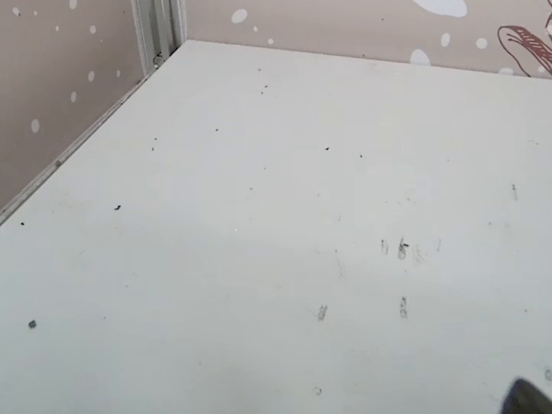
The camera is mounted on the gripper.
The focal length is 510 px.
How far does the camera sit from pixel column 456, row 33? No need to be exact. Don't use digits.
Forty-seven centimetres
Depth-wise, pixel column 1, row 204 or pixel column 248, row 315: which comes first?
Pixel column 248, row 315
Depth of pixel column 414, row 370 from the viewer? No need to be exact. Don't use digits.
Twenty-five centimetres
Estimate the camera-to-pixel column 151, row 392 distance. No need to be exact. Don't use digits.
Twenty-four centimetres
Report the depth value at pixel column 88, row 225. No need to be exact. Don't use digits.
Thirty-one centimetres
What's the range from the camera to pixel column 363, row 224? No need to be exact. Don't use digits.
Thirty-one centimetres
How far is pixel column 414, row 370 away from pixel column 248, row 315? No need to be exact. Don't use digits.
Eight centimetres
